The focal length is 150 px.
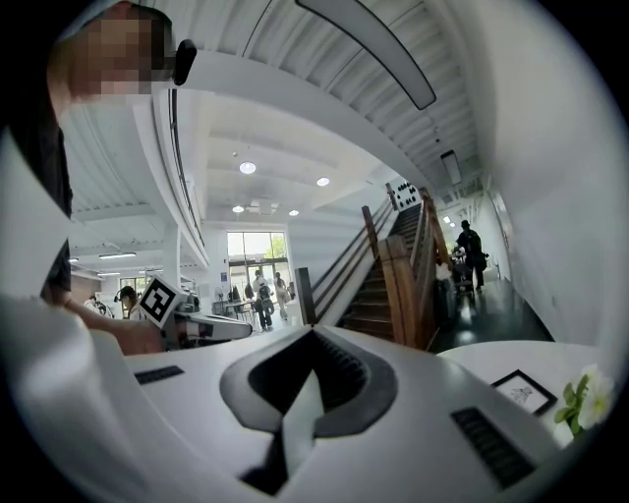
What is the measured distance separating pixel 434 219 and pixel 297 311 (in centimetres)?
291.8

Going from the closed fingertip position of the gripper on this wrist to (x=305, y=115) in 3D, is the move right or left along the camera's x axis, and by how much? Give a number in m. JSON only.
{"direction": "left", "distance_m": 0.092}

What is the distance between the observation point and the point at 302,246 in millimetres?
2286

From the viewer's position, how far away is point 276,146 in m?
4.253

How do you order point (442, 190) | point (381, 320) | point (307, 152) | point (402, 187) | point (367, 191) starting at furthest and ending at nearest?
point (402, 187)
point (307, 152)
point (367, 191)
point (442, 190)
point (381, 320)

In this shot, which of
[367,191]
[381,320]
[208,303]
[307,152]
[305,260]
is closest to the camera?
[381,320]

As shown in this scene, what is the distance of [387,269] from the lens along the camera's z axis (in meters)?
0.965

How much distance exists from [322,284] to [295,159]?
481.7 centimetres

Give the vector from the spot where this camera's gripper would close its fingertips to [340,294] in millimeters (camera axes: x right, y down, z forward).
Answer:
(405, 647, 2321)

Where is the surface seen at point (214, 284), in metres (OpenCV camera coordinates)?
(-4.510, 1.398, 5.712)

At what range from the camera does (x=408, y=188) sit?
5809 mm

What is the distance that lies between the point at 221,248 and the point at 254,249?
5.307 ft

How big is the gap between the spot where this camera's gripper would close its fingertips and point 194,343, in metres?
0.254

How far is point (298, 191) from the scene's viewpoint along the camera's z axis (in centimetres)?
655.1

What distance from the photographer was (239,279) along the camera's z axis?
21.481 ft

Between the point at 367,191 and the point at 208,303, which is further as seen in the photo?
the point at 208,303

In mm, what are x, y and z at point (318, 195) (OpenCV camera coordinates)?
(96, -2794, 6866)

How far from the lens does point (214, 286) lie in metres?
5.685

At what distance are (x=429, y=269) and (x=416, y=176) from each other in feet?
5.365

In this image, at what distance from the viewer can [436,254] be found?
217.5 centimetres

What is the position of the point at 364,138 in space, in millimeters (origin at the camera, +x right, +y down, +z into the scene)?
(508, -1238, 1320)

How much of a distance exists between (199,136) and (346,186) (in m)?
5.887

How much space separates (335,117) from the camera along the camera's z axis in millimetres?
1065

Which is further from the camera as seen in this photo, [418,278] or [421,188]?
[421,188]

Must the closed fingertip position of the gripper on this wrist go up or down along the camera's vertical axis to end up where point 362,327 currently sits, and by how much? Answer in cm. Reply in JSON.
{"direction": "down", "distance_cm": 100.3}

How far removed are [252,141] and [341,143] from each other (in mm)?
3002

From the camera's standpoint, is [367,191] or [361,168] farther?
[361,168]
